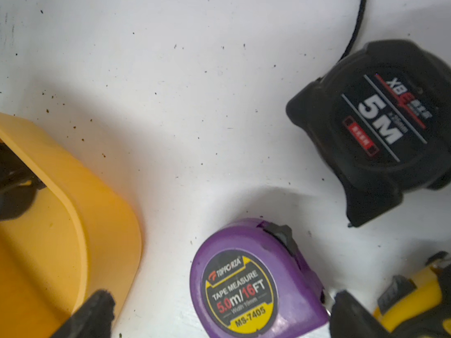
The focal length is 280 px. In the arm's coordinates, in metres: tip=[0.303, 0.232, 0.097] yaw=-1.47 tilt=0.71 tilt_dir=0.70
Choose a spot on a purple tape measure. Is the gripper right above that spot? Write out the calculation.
Purple tape measure: pixel (258, 295)
Where the gripper would land: (265, 261)
Offset right in the picture ≈ -0.004 m
Offset up in the picture ≈ -0.017 m
Picture right, in the arm's axes = (cos(yaw), sin(yaw)) = (cos(-1.47), sin(-1.47)) = (0.101, -0.995)
Picture up, in the arm's axes = (-sin(yaw), cos(yaw)) = (0.995, 0.101)
Move = offset right × picture right + offset up × picture up = -0.004 × (0.101, -0.995) + (-0.017) × (0.995, 0.101) = (-0.017, 0.002) m
Goal = tip + move = (0.303, 0.232) + (-0.017, 0.002) = (0.286, 0.234) m
Distance to move = √((-0.017)² + 0.002²) = 0.017 m
Lined up (within 0.02 m)? 0.017 < 0.02, so yes
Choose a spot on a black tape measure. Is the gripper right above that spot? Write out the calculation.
Black tape measure: pixel (387, 117)
Where the gripper would land: (265, 261)
Offset right in the picture ≈ 0.059 m
Offset up in the picture ≈ 0.067 m
Picture right, in the arm's axes = (cos(yaw), sin(yaw)) = (cos(-1.47), sin(-1.47)) = (0.101, -0.995)
Picture up, in the arm's axes = (-sin(yaw), cos(yaw)) = (0.995, 0.101)
Move = offset right × picture right + offset up × picture up = 0.059 × (0.101, -0.995) + 0.067 × (0.995, 0.101) = (0.073, -0.052) m
Goal = tip + move = (0.303, 0.232) + (0.073, -0.052) = (0.376, 0.180) m
Distance to move = √(0.073² + (-0.052)²) = 0.090 m
Lined up (within 0.02 m)? 0.090 ≥ 0.02, so no
